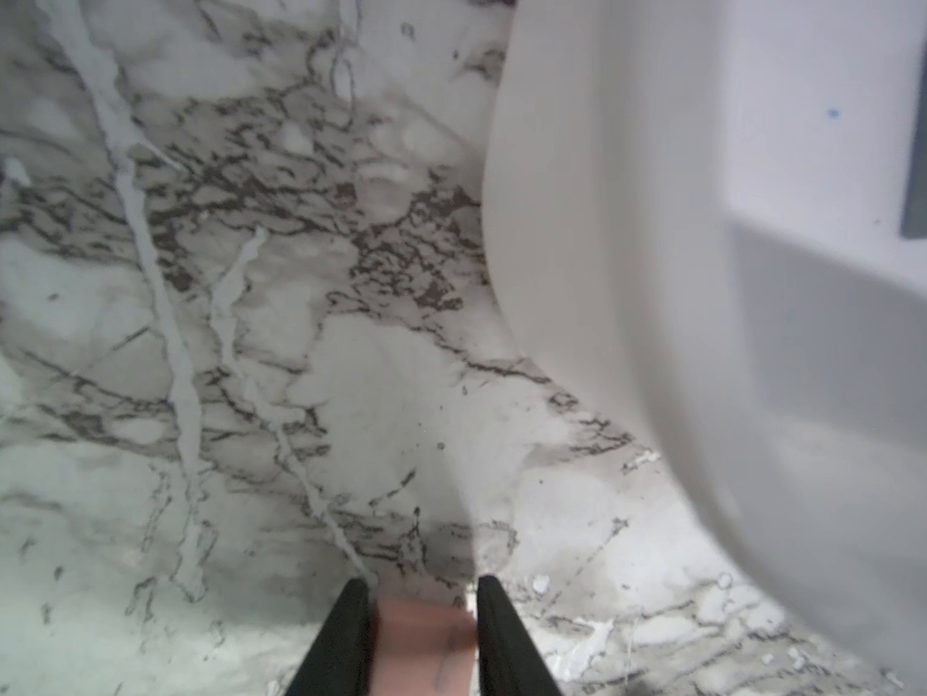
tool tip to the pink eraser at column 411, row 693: 0.021 m
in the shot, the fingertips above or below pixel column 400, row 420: below
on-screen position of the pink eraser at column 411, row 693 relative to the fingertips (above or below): below
